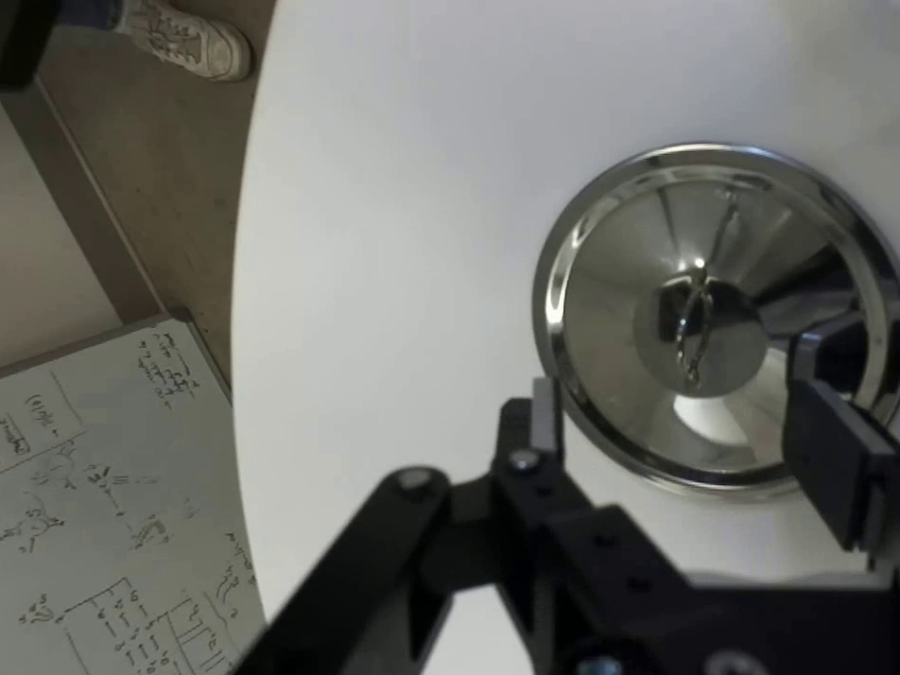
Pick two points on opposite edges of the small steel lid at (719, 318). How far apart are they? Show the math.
True size ≈ 7.6 cm
Opposite edges: (613, 167), (784, 410)
Apparent size = √((784 - 613)² + (410 - 167)²) = 297 px
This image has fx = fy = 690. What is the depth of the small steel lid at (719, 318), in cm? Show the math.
Depth = focal length · true size / apparent size = 690 · 7.6 / 297 = 17.7 cm
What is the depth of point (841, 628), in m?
0.089
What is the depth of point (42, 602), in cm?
111.6
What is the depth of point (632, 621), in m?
0.082
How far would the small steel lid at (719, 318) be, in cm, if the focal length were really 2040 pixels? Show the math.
Depth = focal length · true size / apparent size = 2040 · 7.6 / 297 = 52.2 cm
